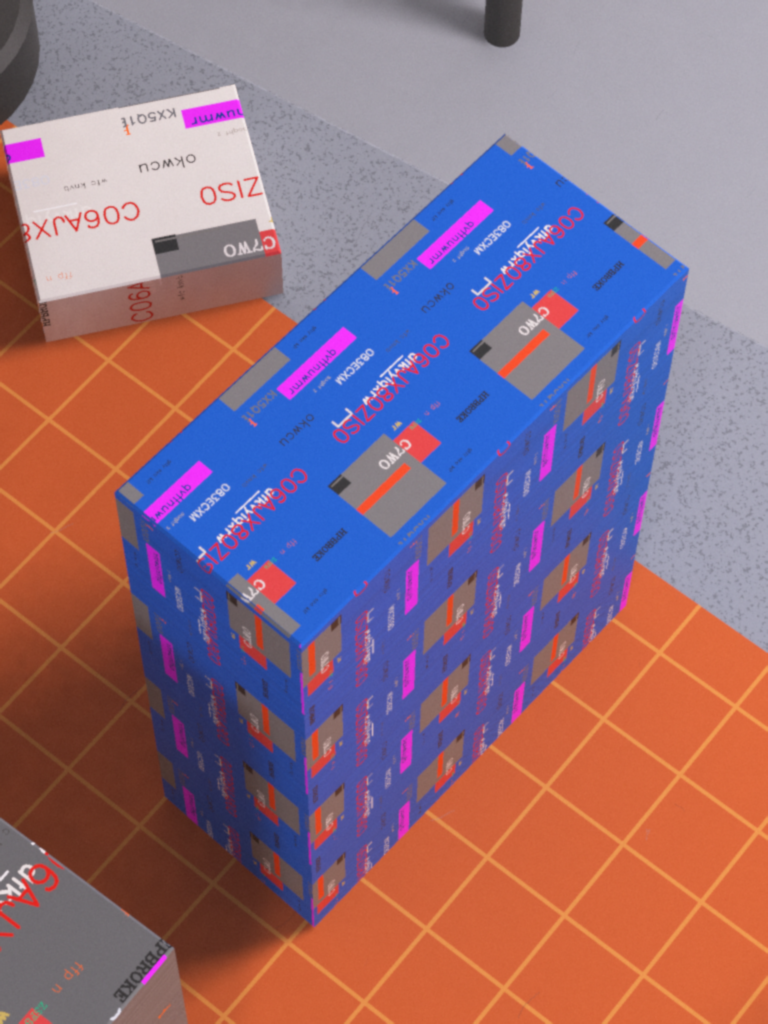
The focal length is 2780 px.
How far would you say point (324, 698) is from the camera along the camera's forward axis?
74.4 cm

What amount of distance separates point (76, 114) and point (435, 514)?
0.373 metres

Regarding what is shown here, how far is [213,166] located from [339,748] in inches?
11.28

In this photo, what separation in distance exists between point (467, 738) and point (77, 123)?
0.277 meters

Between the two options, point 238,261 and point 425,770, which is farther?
point 238,261

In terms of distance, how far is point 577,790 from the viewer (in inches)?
35.84

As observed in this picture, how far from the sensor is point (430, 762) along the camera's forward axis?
2.858 feet

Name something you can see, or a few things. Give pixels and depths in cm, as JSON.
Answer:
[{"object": "box", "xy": [400, 522], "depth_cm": 71.9}]

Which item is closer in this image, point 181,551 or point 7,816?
point 181,551

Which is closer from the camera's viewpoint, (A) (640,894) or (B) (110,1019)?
(B) (110,1019)

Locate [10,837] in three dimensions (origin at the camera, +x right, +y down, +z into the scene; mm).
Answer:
(-96, 84, 717)

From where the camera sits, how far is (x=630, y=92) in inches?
82.88

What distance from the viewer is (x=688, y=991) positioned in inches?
34.58

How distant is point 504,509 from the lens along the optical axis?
30.08 inches

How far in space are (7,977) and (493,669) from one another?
0.713 feet

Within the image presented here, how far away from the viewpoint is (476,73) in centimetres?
211.3

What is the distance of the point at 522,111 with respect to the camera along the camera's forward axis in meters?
2.096

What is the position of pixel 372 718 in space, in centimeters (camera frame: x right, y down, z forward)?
(-0.3, 5.9, 79.1)
